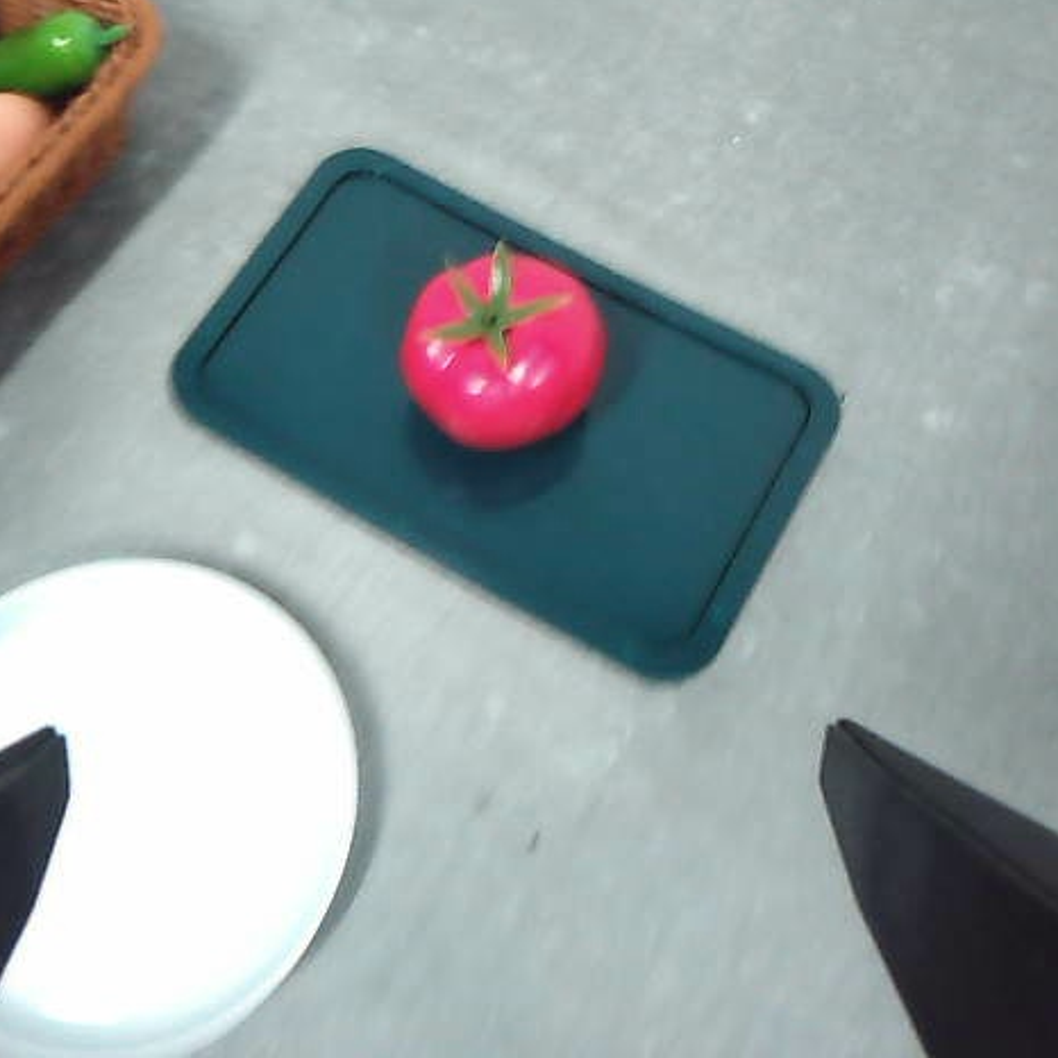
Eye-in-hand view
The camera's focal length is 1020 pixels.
What distance is the plate from the camera at? Answer in a sentence.
=> The camera sees the plate at a depth of 397 mm.
how far away is the tray from the camera in this shot
Answer in a sentence.
=> The tray lies at roughly 429 mm from the camera.
Please compute the straight-line distance between the plate at pixel (135, 811) and the tray at pixel (700, 539). Answer in a sentence.
=> In the real scene, the plate and the tray are separated by 252 mm, point to point.
What's the end-to-end length of the tray? Answer in a sentence.
=> Physically, the tray is about 265 mm in length.
